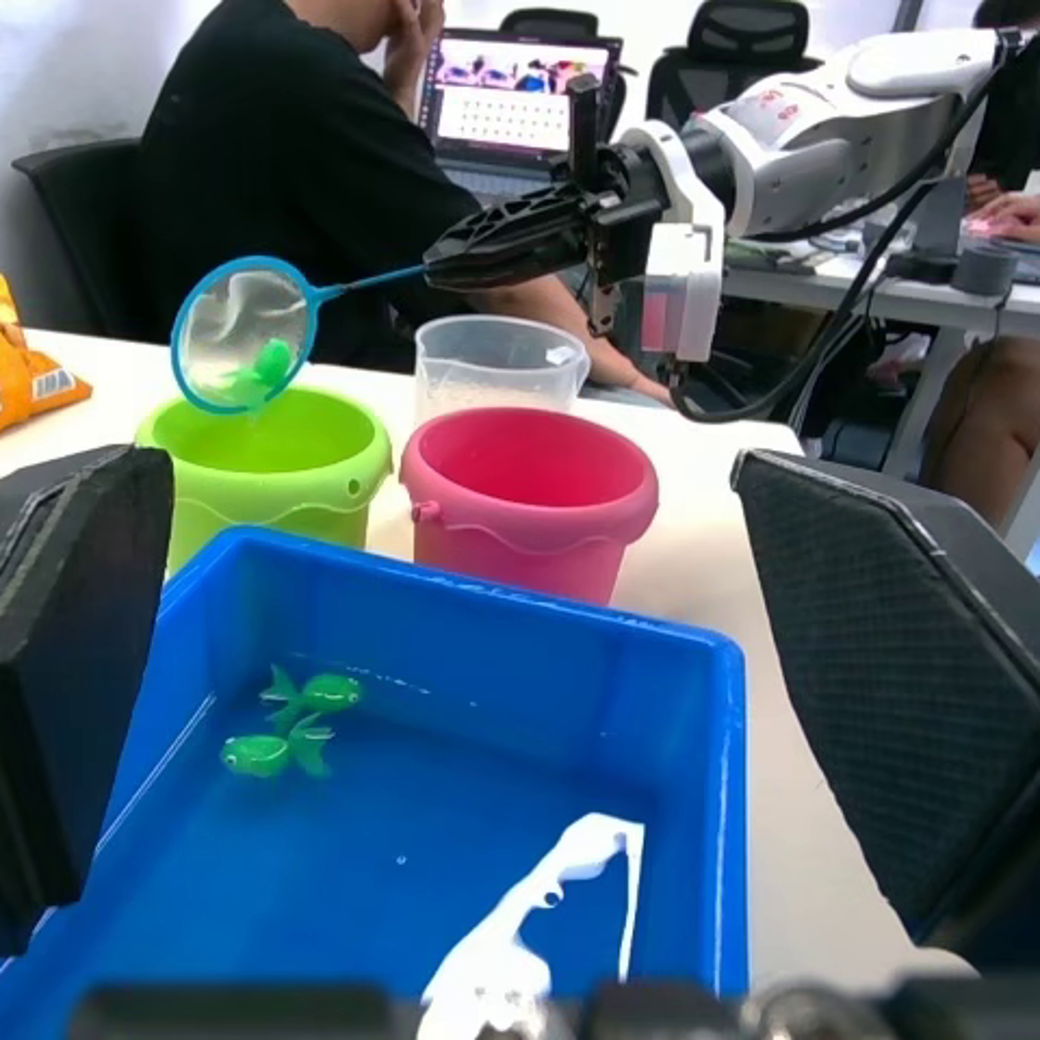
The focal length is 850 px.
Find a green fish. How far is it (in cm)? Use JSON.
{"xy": [263, 757], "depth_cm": 31.4}
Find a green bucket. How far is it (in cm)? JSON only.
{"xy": [263, 486], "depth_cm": 34.4}
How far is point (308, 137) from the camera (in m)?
0.859
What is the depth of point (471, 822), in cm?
30.6
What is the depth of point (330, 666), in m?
0.346
